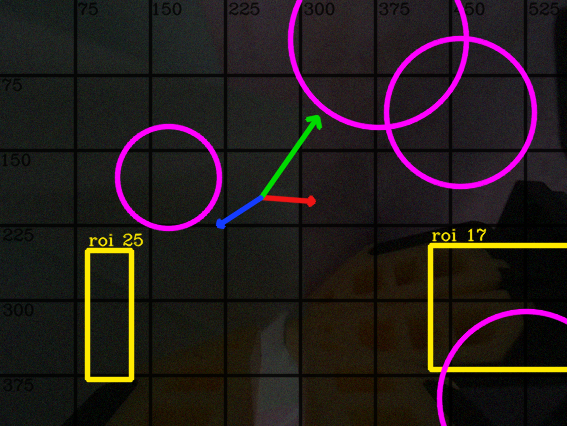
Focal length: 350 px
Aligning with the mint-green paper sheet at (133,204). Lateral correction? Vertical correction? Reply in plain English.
To aim the arm at the mint-green paper sheet at (133,204), jog it 3.1 cm to the left and 4.2 cm up.

